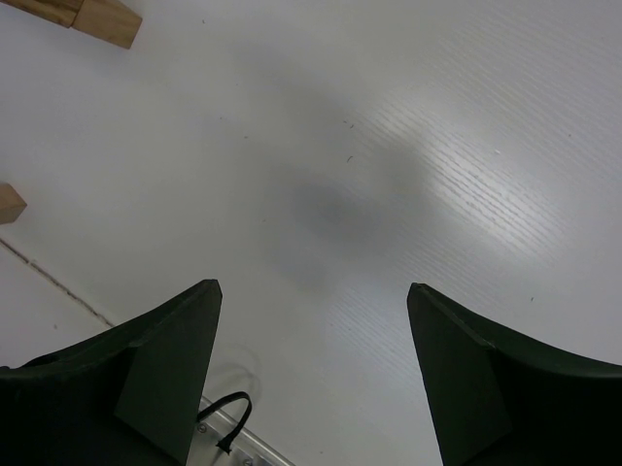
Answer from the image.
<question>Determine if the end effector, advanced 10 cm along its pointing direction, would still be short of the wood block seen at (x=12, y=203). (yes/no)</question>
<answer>yes</answer>
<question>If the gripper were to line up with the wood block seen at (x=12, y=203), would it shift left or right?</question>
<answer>left</answer>
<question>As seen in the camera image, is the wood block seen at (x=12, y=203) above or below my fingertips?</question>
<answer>above</answer>
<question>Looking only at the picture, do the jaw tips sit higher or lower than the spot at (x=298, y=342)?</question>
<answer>higher</answer>
